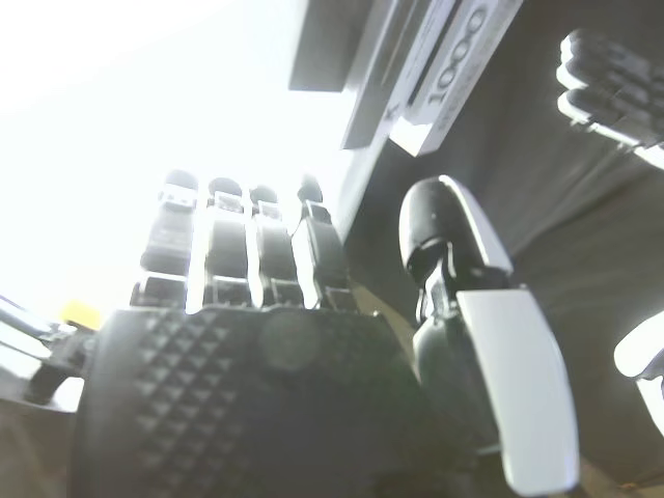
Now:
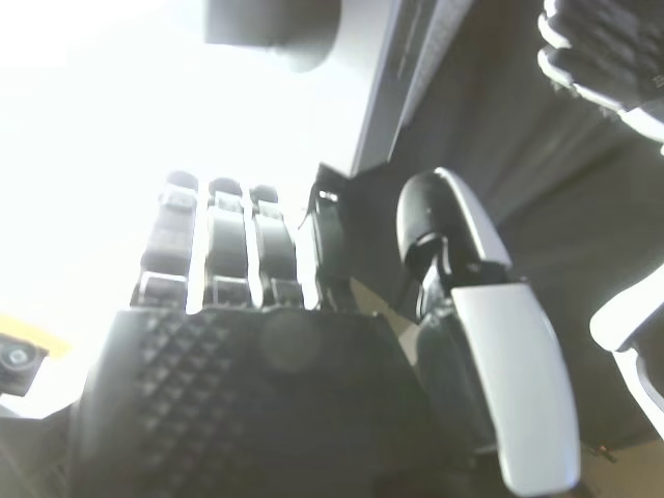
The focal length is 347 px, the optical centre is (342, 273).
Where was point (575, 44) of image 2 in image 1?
[590, 84]
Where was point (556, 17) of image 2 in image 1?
[572, 61]
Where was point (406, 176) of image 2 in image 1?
hidden
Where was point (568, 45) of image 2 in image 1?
[583, 86]
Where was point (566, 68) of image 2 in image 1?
[582, 107]
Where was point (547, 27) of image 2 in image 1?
[564, 72]
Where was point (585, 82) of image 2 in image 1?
[600, 119]
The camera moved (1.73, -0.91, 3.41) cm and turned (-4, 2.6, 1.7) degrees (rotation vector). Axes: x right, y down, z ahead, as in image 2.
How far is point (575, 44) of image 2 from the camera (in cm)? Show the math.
In image 1: (590, 84)
Lens distortion: too large to triangulate
Depth by eye: about 30.1 cm
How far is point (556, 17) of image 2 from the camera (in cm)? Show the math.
In image 1: (572, 61)
Lens distortion: too large to triangulate
Depth by eye: about 29.9 cm
